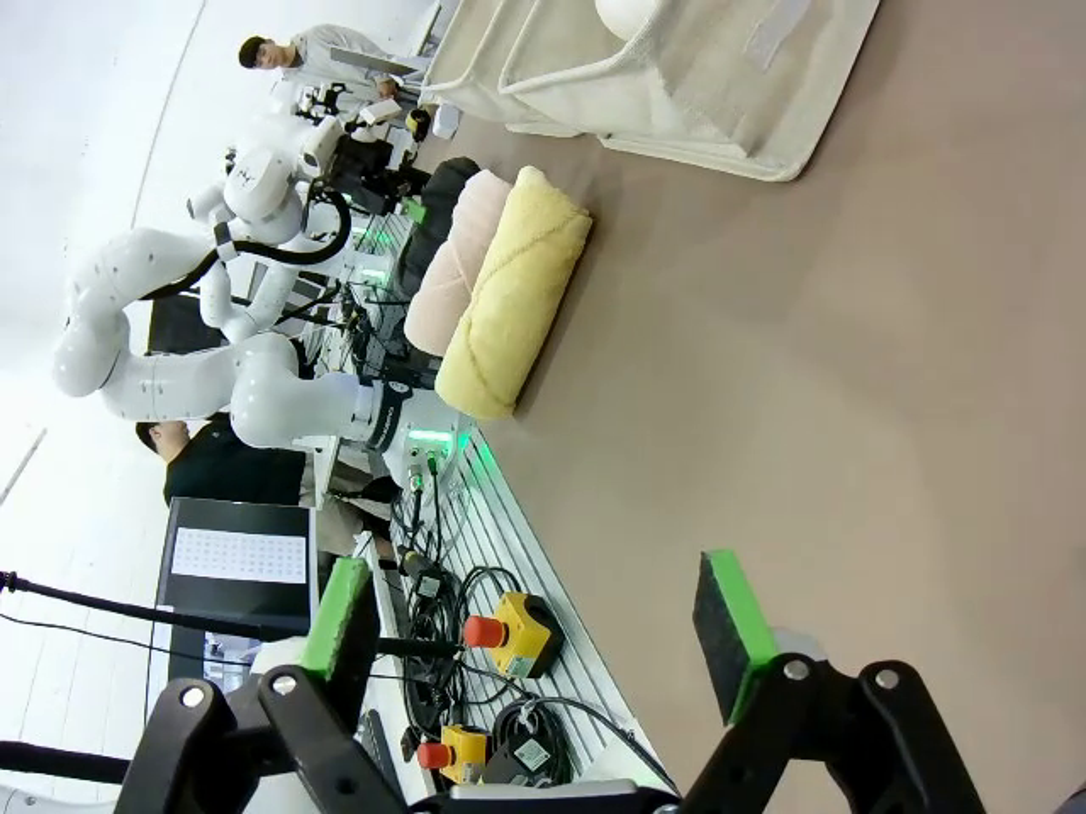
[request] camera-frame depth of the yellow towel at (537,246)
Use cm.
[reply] The depth of the yellow towel at (537,246) is 50.4 cm.
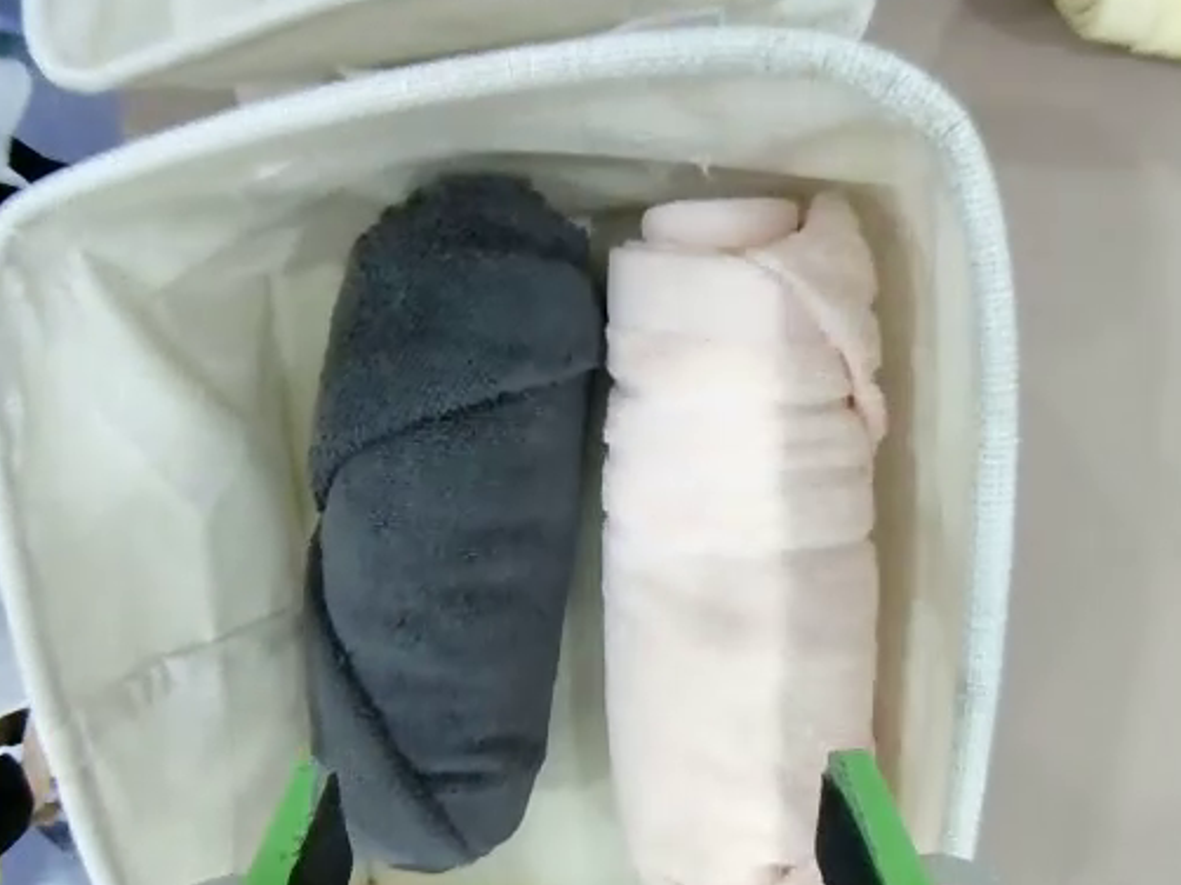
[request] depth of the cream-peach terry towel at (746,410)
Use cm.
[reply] The depth of the cream-peach terry towel at (746,410) is 19.6 cm.
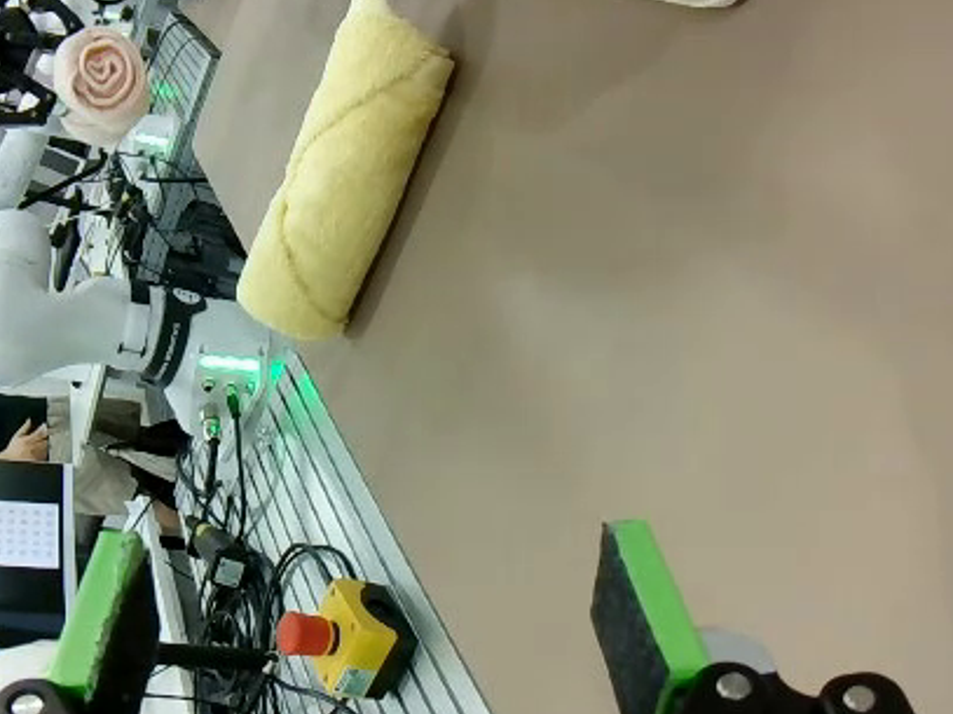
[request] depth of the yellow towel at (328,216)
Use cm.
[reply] The depth of the yellow towel at (328,216) is 53.1 cm.
